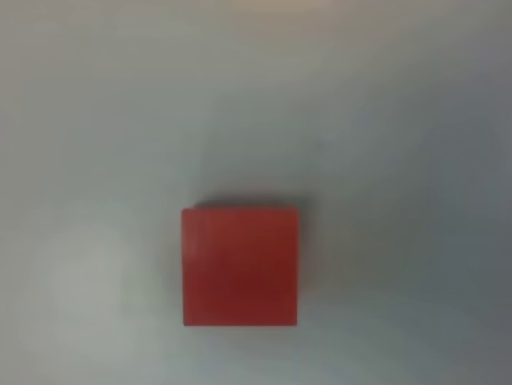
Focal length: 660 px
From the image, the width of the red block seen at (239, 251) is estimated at 4 centimeters.
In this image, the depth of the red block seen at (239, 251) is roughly 23 centimeters.
